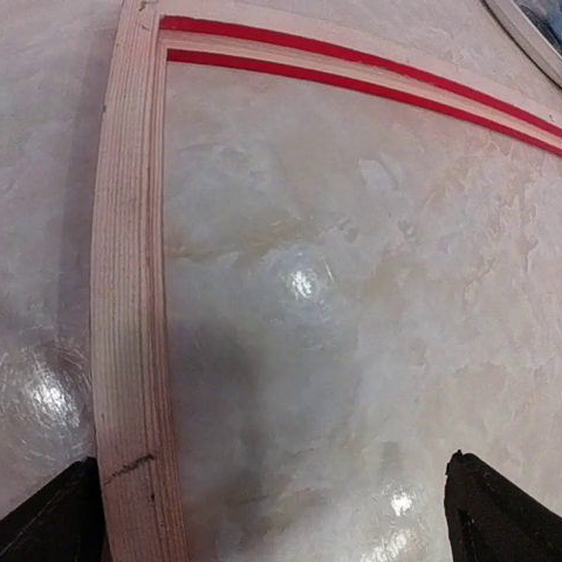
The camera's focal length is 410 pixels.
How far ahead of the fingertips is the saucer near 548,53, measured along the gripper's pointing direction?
0.246 meters.

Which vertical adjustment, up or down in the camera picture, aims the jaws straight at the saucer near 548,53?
Up.

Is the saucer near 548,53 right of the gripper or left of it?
Right.

